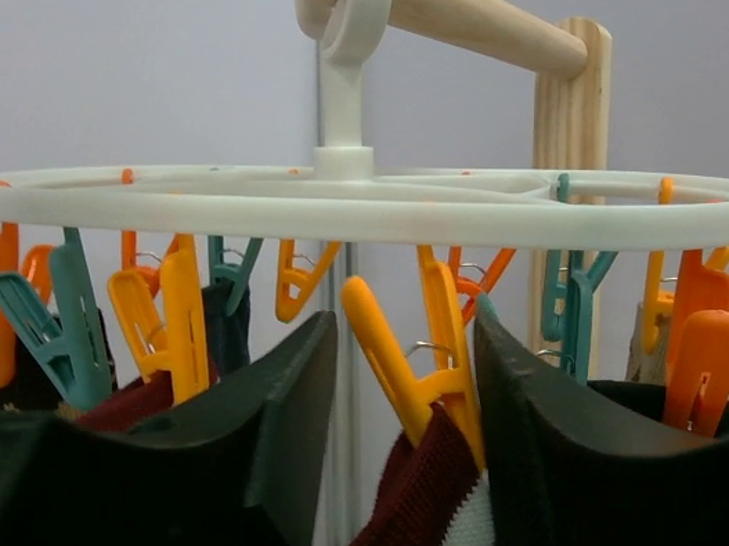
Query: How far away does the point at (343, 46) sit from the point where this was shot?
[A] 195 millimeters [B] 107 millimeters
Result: A
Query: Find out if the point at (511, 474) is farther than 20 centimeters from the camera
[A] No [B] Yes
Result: A
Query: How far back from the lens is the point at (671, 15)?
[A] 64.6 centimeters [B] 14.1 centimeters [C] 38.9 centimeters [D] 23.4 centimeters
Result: C
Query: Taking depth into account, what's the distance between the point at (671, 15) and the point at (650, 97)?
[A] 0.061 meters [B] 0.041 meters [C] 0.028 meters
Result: A
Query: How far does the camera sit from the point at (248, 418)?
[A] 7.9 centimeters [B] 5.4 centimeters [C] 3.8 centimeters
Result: A
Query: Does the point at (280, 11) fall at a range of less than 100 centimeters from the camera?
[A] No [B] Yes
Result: B
